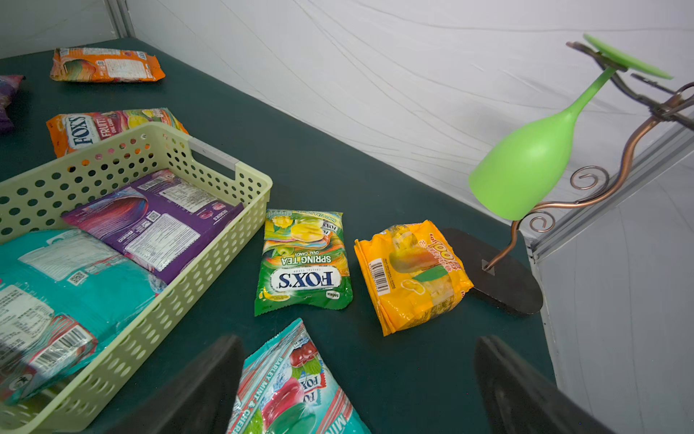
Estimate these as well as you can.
The forward distance from the fingertips along the gripper's axis to the yellow mango bag at column 418, row 281 is 8.7 in.
The pale yellow-green basket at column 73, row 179 lies roughly 15.7 in from the fingertips.
With respect to the gripper tips, the lateral displacement of the purple candy bag at column 157, row 219 is 10.8 in left.
